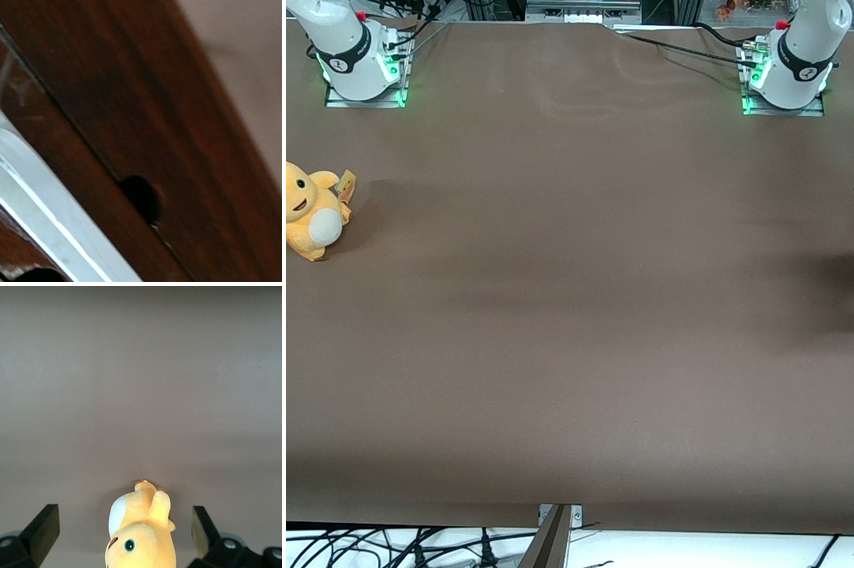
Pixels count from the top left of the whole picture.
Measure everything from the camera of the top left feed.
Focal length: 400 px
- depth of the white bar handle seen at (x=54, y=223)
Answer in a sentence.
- From the viewpoint of this photo, the white bar handle seen at (x=54, y=223) is 21.8 centimetres away.
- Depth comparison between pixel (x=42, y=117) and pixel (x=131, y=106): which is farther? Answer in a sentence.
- Of pixel (x=42, y=117) and pixel (x=131, y=106), the one with the larger depth is pixel (x=131, y=106).
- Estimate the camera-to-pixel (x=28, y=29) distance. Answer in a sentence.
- Looking through the camera, pixel (x=28, y=29) is about 23.4 centimetres away.
